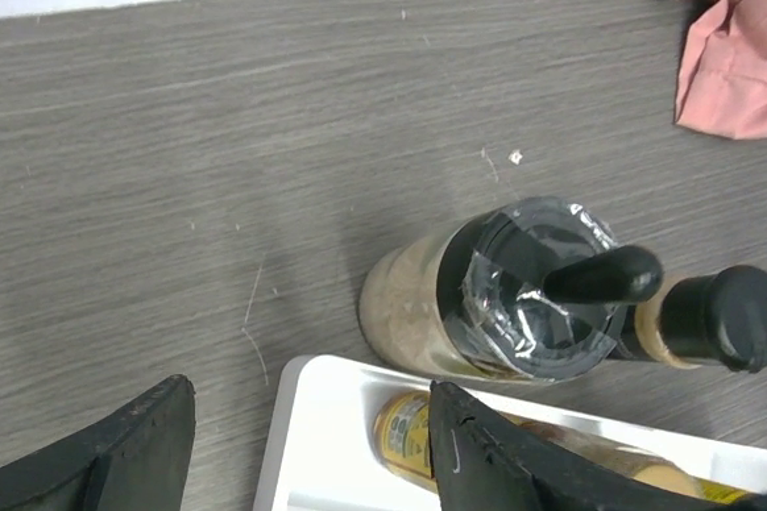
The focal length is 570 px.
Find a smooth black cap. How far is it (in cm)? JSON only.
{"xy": [724, 310], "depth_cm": 21.1}
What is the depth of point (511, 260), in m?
0.183
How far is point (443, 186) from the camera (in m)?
0.300
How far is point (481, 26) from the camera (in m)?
0.311
